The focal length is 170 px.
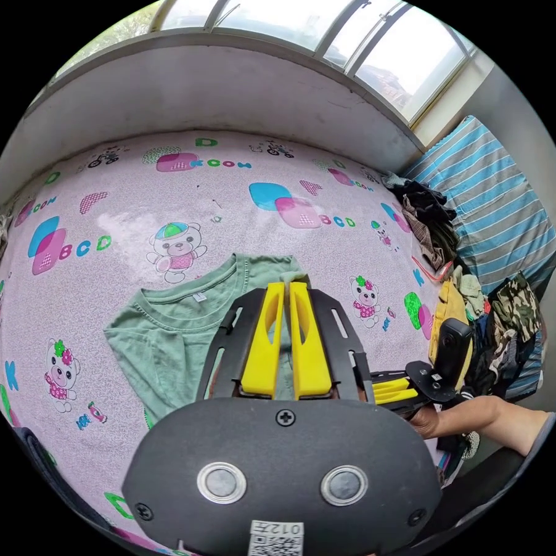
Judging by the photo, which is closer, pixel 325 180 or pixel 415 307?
pixel 415 307

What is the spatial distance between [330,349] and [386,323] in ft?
1.450

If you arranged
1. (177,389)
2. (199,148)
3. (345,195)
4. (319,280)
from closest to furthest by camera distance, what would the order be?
(177,389)
(319,280)
(199,148)
(345,195)

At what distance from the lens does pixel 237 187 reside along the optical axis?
1.476 ft

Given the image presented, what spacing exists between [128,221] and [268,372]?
1.453ft

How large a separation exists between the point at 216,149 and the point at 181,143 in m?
0.151

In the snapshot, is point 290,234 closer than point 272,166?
Yes

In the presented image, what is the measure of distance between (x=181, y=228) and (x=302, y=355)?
1.211ft

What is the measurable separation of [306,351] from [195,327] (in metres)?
0.242

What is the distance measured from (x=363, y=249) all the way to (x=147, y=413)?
0.654m

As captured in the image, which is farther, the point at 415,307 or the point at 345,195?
the point at 345,195

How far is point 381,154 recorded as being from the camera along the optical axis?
0.925 m

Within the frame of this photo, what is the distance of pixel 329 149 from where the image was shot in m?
0.850

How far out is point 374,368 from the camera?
336 millimetres

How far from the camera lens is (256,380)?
6.2 cm

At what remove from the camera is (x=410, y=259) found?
0.626 m

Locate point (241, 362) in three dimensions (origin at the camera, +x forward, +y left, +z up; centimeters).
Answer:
(6.8, 1.6, -3.6)

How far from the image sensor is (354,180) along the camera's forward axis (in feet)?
2.518

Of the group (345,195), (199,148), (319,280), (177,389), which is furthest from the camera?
(345,195)

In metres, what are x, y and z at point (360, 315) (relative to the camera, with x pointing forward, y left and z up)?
(0.390, -0.201, -0.089)

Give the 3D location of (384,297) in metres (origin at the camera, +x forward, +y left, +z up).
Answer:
(0.451, -0.310, -0.054)

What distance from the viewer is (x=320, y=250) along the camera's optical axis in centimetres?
44.0

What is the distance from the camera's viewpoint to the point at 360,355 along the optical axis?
0.230ft
